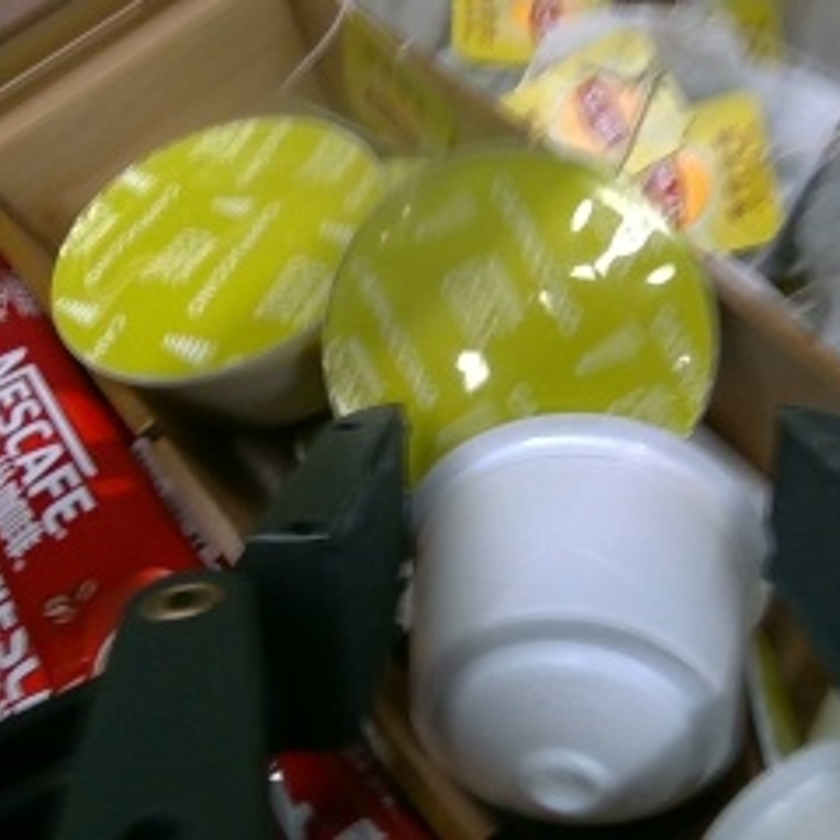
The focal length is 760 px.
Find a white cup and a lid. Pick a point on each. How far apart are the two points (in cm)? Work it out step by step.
White cup: at (589, 519), depth ≈ 8.6 cm
Lid: at (523, 306), depth ≈ 10.1 cm
Offset across the image ≈ 2.7 cm
Depth offset = 10.1 - 8.6 = 1.5 cm
Straight-line distance = √(offset across the image² + depth offset²) = √(2.7² + 1.5²) = 3.1 cm
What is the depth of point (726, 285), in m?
0.106
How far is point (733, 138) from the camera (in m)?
0.132
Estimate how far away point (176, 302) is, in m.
0.108
